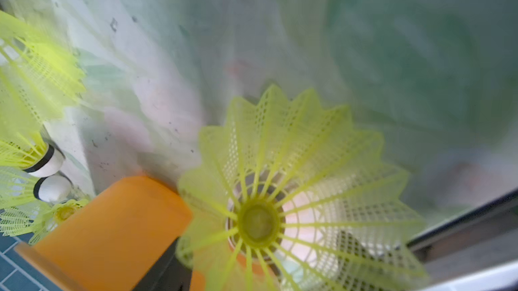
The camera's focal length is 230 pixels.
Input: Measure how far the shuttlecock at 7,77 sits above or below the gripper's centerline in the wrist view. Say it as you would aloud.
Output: up: forty-nine millimetres
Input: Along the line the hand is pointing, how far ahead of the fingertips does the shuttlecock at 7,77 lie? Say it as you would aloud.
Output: fifty-five millimetres
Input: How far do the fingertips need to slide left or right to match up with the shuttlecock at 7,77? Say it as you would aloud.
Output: left: one hundred thirty-seven millimetres
